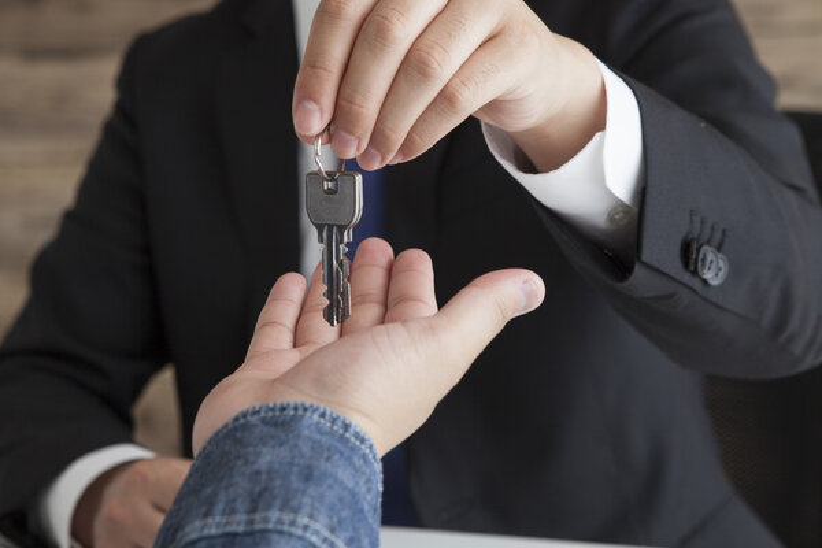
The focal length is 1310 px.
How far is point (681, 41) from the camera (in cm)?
86.9
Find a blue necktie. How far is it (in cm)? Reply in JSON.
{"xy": [395, 458], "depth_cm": 80.9}
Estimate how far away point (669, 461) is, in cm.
87.7
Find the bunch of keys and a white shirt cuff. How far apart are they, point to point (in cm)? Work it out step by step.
Bunch of keys: at (334, 228), depth ≈ 48.9 cm
White shirt cuff: at (591, 173), depth ≈ 66.6 cm
Offset across the image ≈ 12.5 cm
Depth offset = 66.6 − 48.9 = 17.7 cm
Straight-line distance = √(offset across the image² + depth offset²) = √(12.5² + 17.7²) = 21.7 cm
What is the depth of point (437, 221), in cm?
76.8
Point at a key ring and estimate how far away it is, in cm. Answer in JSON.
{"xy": [319, 163], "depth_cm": 49.5}
